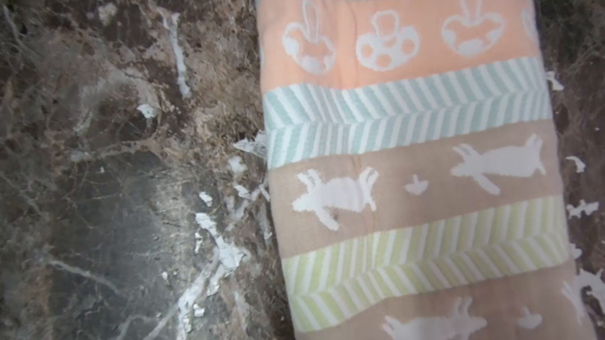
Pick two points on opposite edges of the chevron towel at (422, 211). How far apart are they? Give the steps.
Actual size: about 13.5 cm
Opposite edges: (277, 236), (562, 188)
Size in pixels = sqrt((562 - 277)^2 + (236 - 188)^2) = 289 px
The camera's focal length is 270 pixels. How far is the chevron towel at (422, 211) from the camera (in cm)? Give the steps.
Distance from the camera = focal length * actual size / size in pixels = 270 * 13.5 / 289 = 12.6 cm
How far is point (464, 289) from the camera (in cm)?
12.7
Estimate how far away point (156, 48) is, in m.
0.14
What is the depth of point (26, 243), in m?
0.13
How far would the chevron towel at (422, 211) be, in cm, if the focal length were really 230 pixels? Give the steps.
Distance from the camera = focal length * actual size / size in pixels = 230 * 13.5 / 289 = 10.7 cm
